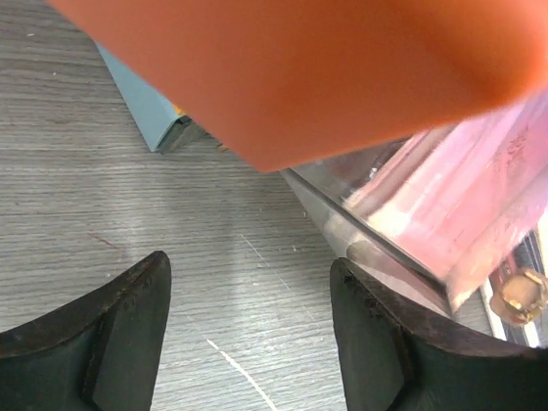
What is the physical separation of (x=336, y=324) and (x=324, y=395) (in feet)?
0.479

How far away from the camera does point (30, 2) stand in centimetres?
20.9

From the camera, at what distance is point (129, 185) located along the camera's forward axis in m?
0.222

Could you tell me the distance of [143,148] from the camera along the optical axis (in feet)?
0.743

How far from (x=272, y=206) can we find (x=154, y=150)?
7.6cm

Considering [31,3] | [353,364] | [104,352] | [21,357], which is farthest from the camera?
[31,3]

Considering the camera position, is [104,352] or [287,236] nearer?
[104,352]

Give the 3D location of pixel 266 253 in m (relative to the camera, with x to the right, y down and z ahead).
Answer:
(-0.005, 0.029, 0.251)

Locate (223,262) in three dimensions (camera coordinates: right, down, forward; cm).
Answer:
(-2.9, 3.3, 24.0)

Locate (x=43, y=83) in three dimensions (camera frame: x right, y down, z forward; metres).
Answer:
(-0.117, -0.062, 0.209)

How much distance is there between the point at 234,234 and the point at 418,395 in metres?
0.181

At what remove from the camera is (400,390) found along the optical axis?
0.077 meters

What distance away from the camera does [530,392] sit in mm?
47

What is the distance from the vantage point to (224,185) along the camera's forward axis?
0.243m

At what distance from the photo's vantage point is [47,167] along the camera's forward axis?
0.207 metres

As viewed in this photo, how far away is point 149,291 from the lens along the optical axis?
0.114m

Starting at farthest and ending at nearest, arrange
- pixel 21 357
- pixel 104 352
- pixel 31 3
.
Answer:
1. pixel 31 3
2. pixel 104 352
3. pixel 21 357

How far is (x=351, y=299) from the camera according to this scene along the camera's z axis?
0.372 feet

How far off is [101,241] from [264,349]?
0.111 metres

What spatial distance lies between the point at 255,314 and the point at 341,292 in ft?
0.420

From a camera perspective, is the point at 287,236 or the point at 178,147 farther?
the point at 287,236

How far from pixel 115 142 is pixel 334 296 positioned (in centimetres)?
14.6

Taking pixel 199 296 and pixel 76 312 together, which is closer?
pixel 76 312
